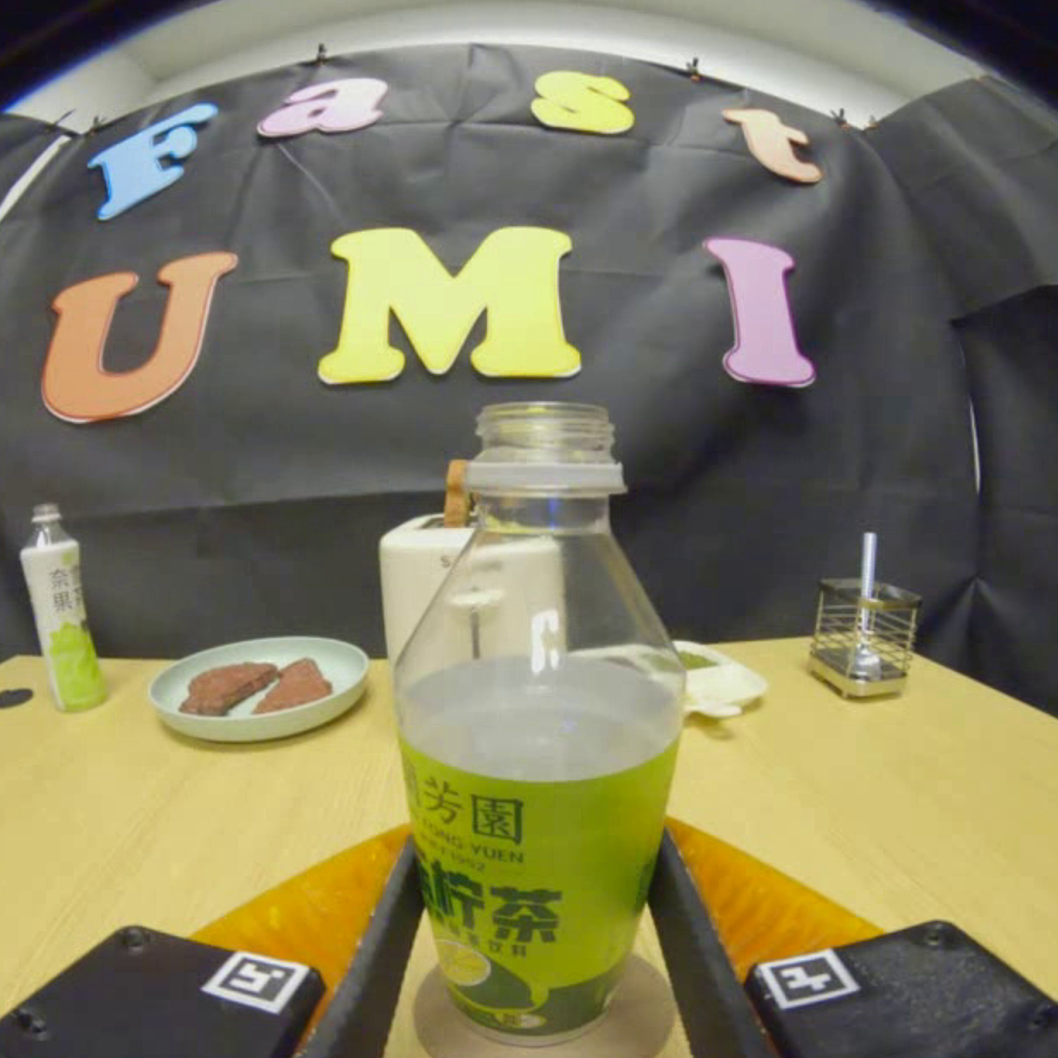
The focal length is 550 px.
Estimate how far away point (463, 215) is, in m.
0.555
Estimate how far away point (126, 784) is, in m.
0.268
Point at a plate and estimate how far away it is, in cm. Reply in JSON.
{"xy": [240, 727], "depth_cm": 33.8}
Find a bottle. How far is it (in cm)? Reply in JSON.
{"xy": [537, 664], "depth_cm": 9.6}
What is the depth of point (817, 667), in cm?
47.2
